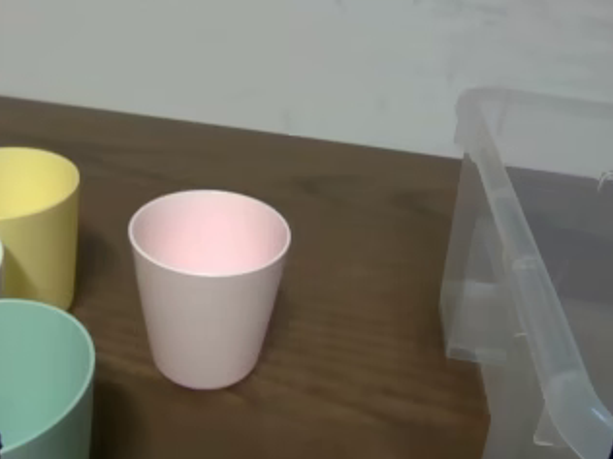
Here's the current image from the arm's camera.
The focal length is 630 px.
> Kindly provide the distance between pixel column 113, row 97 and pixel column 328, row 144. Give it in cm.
~21.9 cm
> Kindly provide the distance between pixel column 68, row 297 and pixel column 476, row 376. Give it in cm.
~24.0 cm
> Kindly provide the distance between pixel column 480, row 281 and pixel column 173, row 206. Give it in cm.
~16.6 cm
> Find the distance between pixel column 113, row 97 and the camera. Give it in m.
Pixel column 113, row 97 sits about 0.624 m away.
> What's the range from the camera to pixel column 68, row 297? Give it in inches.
14.3 in or so.
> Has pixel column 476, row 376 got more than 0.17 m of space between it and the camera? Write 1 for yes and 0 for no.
1
